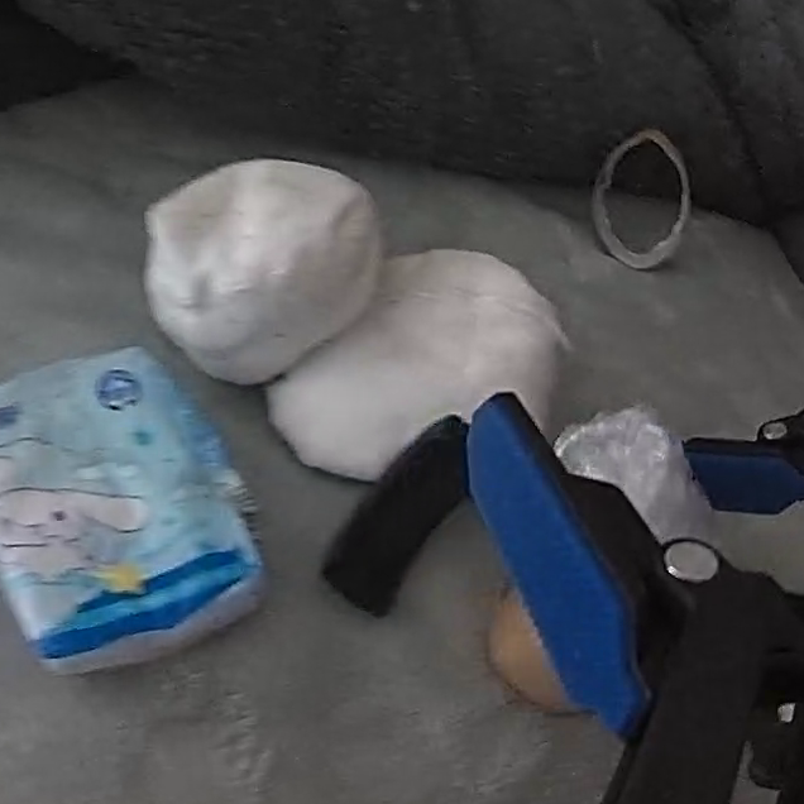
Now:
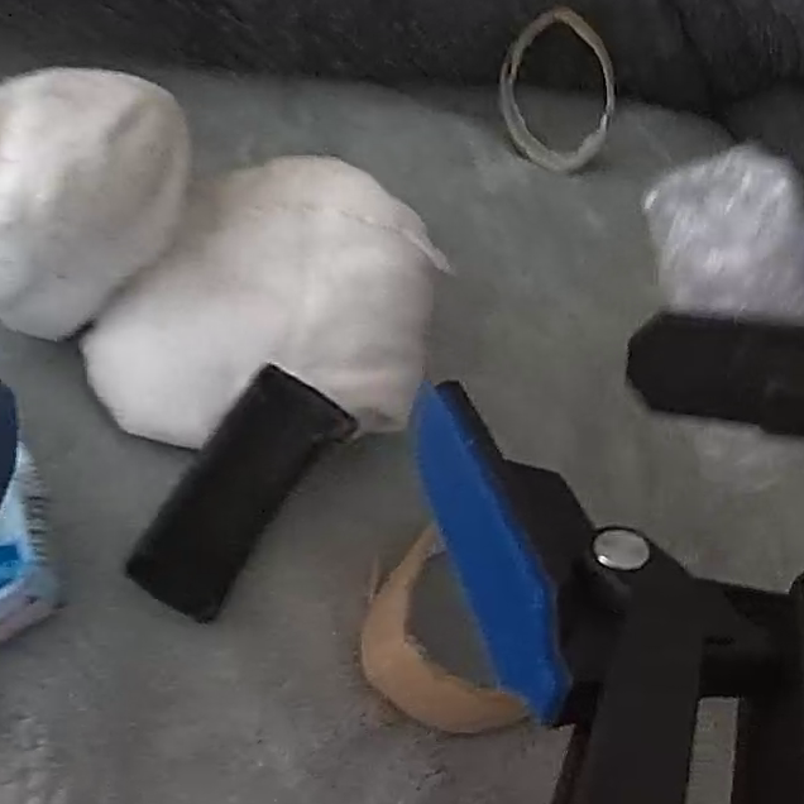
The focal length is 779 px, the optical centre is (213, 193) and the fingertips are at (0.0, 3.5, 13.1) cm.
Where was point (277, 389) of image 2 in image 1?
[453, 437]
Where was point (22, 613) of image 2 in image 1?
[239, 607]
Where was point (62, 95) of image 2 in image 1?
[289, 186]
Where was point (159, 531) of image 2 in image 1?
[342, 545]
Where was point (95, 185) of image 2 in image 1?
[320, 264]
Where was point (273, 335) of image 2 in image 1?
[441, 394]
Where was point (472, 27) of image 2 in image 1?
[576, 137]
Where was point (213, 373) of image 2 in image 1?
[389, 421]
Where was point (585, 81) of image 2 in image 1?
[662, 190]
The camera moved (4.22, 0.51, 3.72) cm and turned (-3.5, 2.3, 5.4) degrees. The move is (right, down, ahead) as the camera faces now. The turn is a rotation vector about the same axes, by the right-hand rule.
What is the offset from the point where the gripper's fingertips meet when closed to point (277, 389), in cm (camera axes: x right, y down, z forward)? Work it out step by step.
In image 1: (453, 437)
Lens distortion: too large to triangulate
Estimated depth ≈ 13.1 cm
Right of the camera = (x − centre x) × depth ÷ focal length = (277 − 213) × 13.1 ÷ 779 = 1.1 cm
Down from the camera = (y − centre y) × depth ÷ focal length = (389 − 193) × 13.1 ÷ 779 = 3.3 cm
Offset = (right, down, depth) − fingertips = (1.1, 3.3, 13.1) − (0.0, 3.5, 13.1) = (1.1, -0.2, 0.0) cm
Between the fingers? yes
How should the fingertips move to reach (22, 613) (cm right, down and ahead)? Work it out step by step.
In image 1: (239, 607)
Lens distortion: too large to triangulate
Estimated depth ≈ 12.4 cm
Right of the camera ≈ -3.5 cm
Down from the camera ≈ 7.7 cm
Offset = (right, down, depth) − fingertips = (-3.5, 7.7, 12.4) − (0.0, 3.5, 13.1) = (-3.5, 4.2, -0.7) cm
Between the fingers? no
